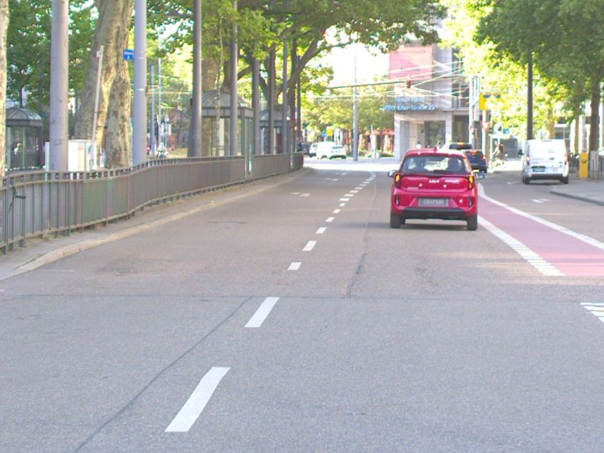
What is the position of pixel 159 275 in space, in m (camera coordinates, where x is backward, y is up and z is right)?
(-23.44, -0.54, -1.60)

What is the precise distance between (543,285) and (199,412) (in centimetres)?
1093

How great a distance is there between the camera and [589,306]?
19.7m

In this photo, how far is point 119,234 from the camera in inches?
1212

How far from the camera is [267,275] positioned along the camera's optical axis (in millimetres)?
23321

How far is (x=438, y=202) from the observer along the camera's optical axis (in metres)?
36.8

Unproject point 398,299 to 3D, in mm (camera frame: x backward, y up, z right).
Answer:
(-20057, -706, 926)

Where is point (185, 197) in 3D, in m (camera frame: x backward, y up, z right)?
(-45.34, 0.63, -2.54)

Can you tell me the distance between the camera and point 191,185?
4653cm

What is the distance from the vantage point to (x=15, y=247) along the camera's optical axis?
85.7ft

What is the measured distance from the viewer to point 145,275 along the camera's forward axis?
76.9 feet

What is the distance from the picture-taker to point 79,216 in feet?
99.9

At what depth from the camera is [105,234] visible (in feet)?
99.4
